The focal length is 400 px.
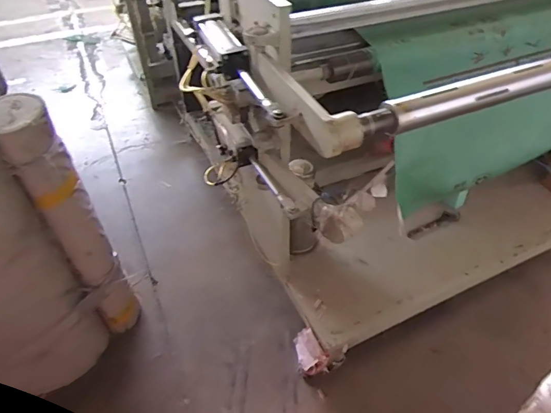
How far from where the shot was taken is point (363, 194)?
43.51 inches

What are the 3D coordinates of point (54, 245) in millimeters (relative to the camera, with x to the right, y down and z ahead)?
(-629, 111, 1180)

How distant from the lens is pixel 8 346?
117.9 centimetres

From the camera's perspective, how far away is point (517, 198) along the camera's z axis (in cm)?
171.9

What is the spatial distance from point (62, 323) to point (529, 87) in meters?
1.460

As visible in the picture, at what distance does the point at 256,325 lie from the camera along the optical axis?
1687 millimetres

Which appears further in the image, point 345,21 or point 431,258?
point 431,258

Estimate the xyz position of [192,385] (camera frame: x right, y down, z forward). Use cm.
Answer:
(-28.8, 62.9, 143.2)

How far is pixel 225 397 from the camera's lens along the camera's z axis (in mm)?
1421

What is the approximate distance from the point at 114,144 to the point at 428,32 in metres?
1.796

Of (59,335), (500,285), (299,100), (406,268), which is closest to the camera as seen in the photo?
(299,100)

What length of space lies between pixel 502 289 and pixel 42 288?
1.756m

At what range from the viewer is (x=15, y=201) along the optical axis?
1038 millimetres

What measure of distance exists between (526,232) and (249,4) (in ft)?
4.664

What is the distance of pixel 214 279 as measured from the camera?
5.952 ft

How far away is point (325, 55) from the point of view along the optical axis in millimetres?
1119

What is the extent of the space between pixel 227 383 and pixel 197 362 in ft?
0.445

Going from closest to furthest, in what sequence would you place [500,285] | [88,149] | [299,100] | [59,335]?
[299,100]
[59,335]
[500,285]
[88,149]

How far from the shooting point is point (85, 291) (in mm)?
1335

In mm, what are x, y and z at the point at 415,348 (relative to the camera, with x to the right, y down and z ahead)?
(602, 611, 1716)

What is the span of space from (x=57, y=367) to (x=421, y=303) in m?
1.264

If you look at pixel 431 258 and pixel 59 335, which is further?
pixel 431 258
